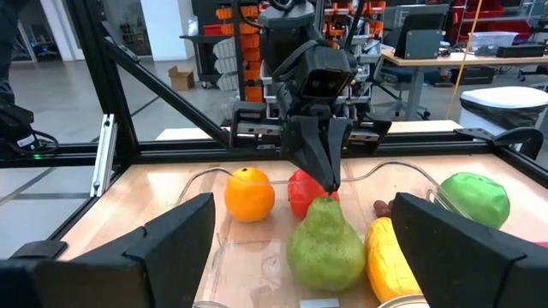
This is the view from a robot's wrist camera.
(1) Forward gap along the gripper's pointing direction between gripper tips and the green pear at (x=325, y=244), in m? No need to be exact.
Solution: About 0.13 m along the axis.
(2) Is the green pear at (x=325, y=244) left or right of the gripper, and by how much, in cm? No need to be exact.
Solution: 4 cm right, more or less.
